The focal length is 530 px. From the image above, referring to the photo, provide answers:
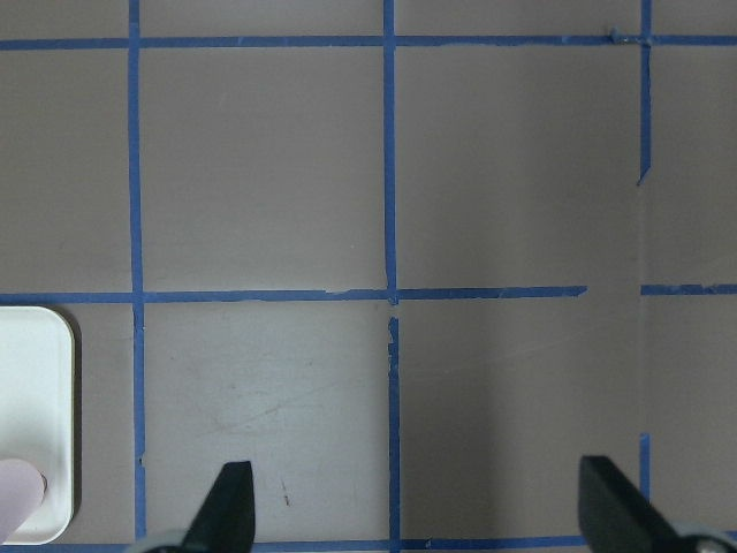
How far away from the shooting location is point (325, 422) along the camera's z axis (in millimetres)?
508

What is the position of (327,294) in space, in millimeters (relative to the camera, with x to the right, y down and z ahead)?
(-42, 15, 507)

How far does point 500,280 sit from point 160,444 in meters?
0.358

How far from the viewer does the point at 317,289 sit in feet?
1.662

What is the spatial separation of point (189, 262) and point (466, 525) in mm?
364

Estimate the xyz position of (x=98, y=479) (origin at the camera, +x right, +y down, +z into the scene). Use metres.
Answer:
(-0.259, 0.191, 0.505)

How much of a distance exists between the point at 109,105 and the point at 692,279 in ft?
1.896

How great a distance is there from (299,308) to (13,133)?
0.316 m

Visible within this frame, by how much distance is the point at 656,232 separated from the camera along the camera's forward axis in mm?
511

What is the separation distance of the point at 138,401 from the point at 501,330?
35.1 cm

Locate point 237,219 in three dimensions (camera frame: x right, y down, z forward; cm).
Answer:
(-12.7, -5.6, 50.5)

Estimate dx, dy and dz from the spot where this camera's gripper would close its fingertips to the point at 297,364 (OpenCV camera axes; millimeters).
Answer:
(-83, 24, 347)

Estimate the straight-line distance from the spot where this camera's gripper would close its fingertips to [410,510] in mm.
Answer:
387

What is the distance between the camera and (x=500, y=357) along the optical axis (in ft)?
1.672

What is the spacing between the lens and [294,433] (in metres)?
0.507

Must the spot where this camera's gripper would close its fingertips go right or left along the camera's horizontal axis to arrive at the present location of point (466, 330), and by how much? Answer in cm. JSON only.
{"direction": "right", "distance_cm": 7.8}

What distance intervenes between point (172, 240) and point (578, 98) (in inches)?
16.08

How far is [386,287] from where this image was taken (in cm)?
50.7

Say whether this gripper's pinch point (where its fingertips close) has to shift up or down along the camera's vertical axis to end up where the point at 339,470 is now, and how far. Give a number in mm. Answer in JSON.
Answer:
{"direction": "down", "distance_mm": 125}

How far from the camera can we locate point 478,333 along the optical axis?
1.671 feet

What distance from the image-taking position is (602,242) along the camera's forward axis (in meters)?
0.510

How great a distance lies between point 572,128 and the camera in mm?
509
